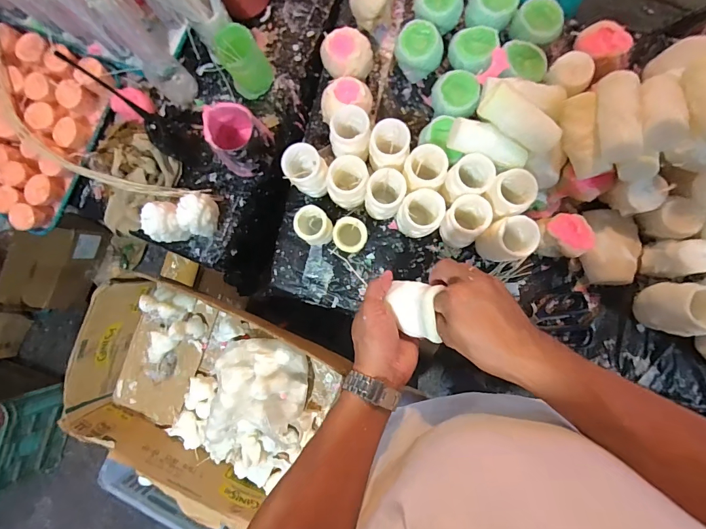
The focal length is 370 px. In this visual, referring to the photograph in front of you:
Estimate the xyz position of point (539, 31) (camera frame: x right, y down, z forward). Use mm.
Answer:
(299, -373, 600)

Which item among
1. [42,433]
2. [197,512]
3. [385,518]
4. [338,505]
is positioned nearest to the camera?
[385,518]

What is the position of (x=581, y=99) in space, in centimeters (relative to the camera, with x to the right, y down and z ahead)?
(33.3, -24.1, 54.5)

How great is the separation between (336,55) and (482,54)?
23.7 centimetres

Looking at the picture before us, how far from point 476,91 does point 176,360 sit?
801 mm

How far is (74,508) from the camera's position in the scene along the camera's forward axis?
1583 mm

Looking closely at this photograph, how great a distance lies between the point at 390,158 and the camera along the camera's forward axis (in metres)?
0.588

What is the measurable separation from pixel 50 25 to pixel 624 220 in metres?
1.097

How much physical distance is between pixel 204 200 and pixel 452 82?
451 millimetres

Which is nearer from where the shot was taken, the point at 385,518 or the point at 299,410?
the point at 385,518

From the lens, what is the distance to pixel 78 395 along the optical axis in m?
0.761

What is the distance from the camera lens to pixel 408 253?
669 millimetres

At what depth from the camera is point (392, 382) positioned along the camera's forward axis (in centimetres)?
41.9

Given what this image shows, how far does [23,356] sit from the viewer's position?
63.12 inches

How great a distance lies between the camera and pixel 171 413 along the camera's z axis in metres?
0.832

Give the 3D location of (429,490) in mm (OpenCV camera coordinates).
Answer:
(63, 186, 307)

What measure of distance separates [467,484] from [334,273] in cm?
42.9

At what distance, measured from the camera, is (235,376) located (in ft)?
2.323

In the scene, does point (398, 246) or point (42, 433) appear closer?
point (398, 246)

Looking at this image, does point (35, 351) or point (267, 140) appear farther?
point (35, 351)

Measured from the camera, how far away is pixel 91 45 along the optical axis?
0.733 meters

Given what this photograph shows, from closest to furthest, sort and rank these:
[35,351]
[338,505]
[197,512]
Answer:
[338,505], [197,512], [35,351]

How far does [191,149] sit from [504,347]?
64.1 centimetres
